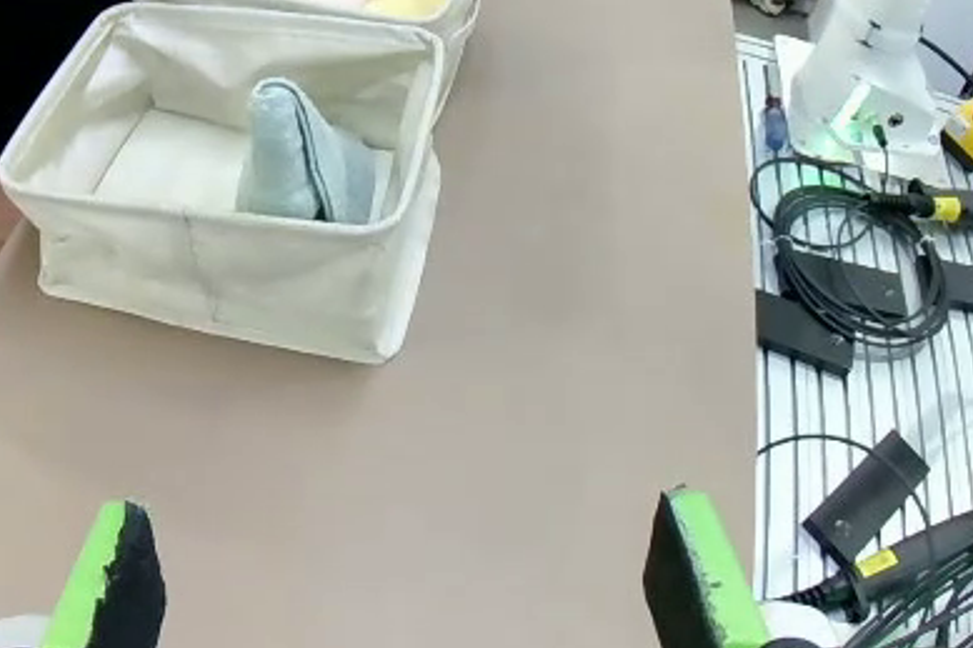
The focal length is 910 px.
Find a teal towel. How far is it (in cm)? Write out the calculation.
Pixel: (311, 171)
Edge pixels: (303, 217), (316, 108)
Span in pixels = √((316 − 303)² + (217 − 108)²) = 110 px
Real span ≈ 6.8 cm
Distance = focal length × real span / span in pixels = 910 × 6.8 / 110 = 56.3 cm
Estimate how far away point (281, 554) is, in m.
0.547
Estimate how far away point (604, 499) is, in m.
0.581
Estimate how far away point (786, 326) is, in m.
0.844
